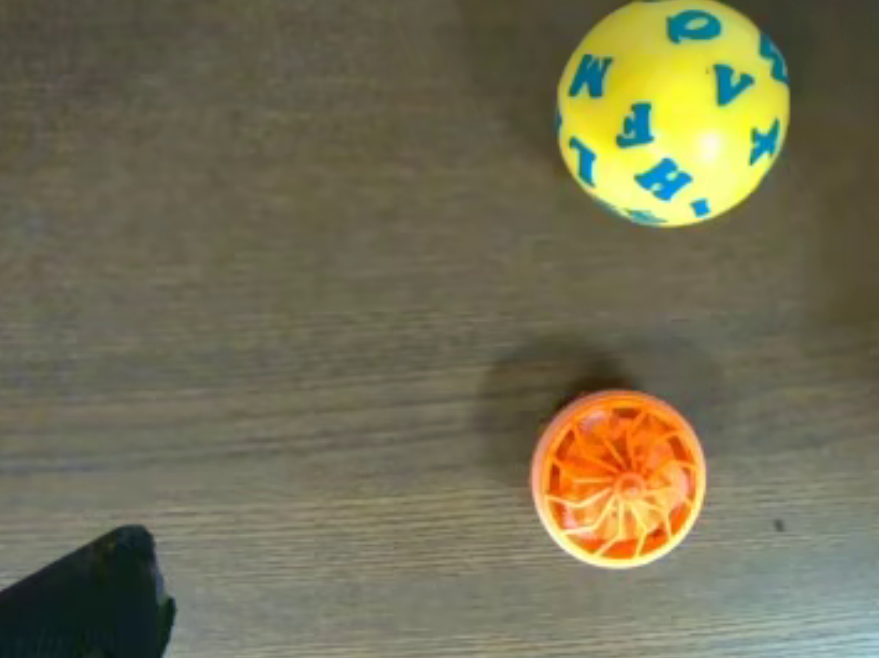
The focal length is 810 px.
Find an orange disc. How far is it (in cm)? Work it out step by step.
Pixel: (620, 463)
Edge pixels: (617, 392), (617, 567)
Apparent span = 567 - 392 = 175 px
Physical span ≈ 5.1 cm
Distance = focal length × physical span / apparent span = 810 × 5.1 / 175 = 23.6 cm
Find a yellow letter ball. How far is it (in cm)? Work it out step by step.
Pixel: (677, 75)
Edge pixels: (558, 108), (788, 108)
Apparent span = 788 - 558 = 230 px
Physical span ≈ 6.2 cm
Distance = focal length × physical span / apparent span = 810 × 6.2 / 230 = 21.8 cm
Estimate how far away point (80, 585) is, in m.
0.08
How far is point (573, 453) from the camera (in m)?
0.23
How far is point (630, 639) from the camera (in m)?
0.26
